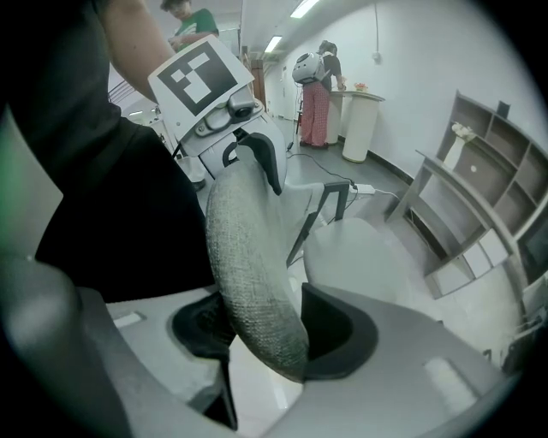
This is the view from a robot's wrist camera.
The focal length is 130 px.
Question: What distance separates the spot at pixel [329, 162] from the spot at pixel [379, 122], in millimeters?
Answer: 923 mm.

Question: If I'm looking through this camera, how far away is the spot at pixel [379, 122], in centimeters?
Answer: 112 cm.

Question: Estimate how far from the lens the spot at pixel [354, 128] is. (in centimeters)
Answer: 112 cm.

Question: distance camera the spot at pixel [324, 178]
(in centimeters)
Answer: 112 cm.

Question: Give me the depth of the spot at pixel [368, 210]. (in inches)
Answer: 40 in.

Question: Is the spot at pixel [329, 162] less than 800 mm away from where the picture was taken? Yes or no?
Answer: No.

